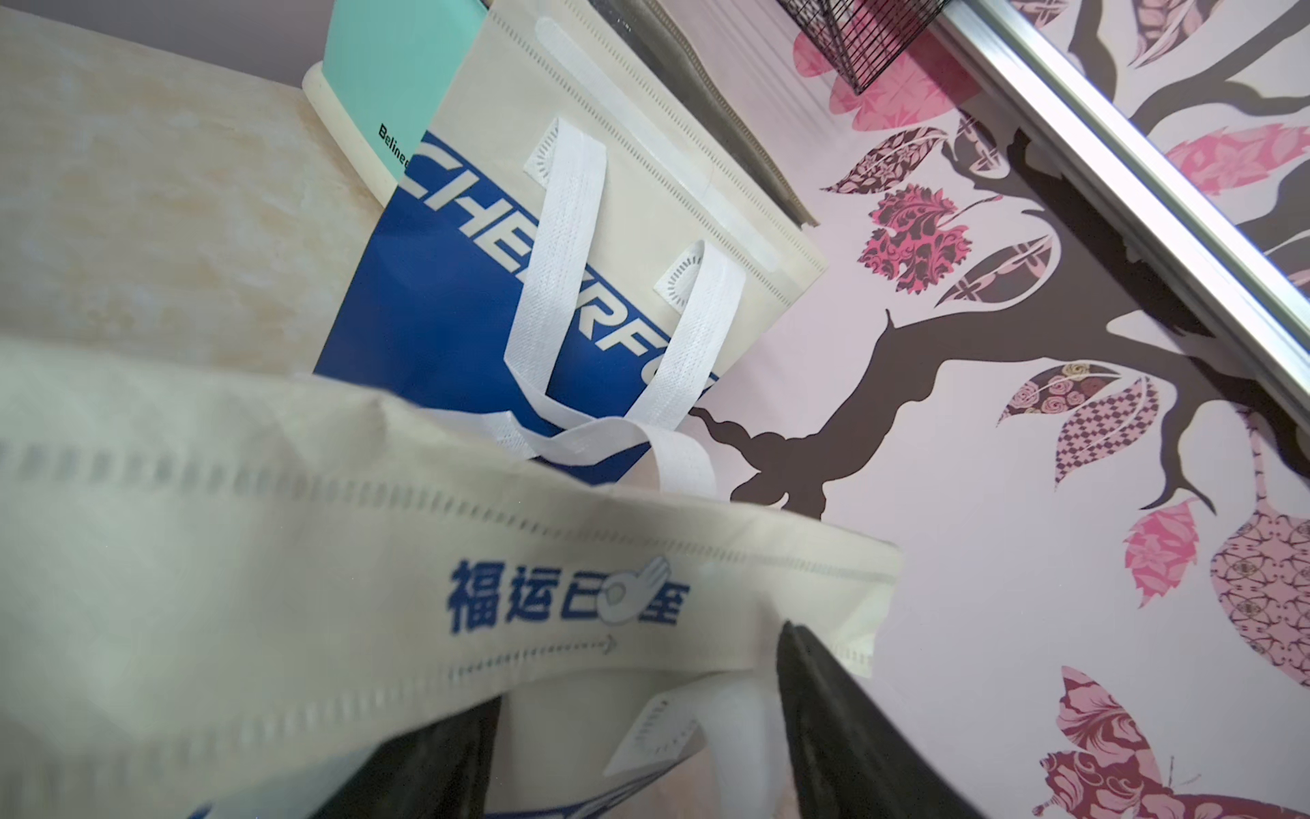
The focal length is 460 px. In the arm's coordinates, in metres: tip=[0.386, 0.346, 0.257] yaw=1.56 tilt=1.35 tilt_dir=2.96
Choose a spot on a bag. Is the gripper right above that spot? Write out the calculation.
Bag: at (220, 484)
Where the gripper would land: (341, 807)
Error right in the picture ≈ -0.073 m
Error up in the picture ≈ -0.006 m (as if seen from straight overhead; perspective puts the point's pixel above the landing spot)
Picture right, in the arm's axes = (cos(yaw), sin(yaw)) = (cos(1.56), sin(1.56)) = (0.011, 1.000)
Picture up, in the arm's axes = (-sin(yaw), cos(yaw)) = (-1.000, 0.011)
Move = error right × picture right + error up × picture up = -0.073 × (0.011, 1.000) + (-0.006) × (-1.000, 0.011) = (0.005, -0.073) m
Goal = tip + move = (0.386, 0.346) + (0.005, -0.073) = (0.391, 0.273) m
Distance to move = √(0.005² + (-0.073)²) = 0.073 m
Lined up (within 0.02 m)? 0.073 ≥ 0.02, so no
